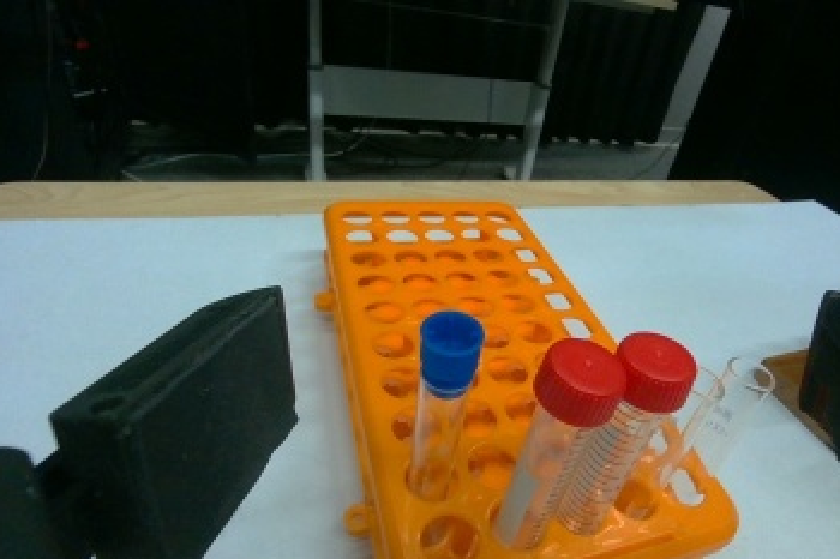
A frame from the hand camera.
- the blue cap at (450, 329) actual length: 2.2 cm
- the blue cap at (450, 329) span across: 1.4 cm
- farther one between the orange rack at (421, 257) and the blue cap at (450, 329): the orange rack
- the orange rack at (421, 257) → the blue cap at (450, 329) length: 15.8 cm
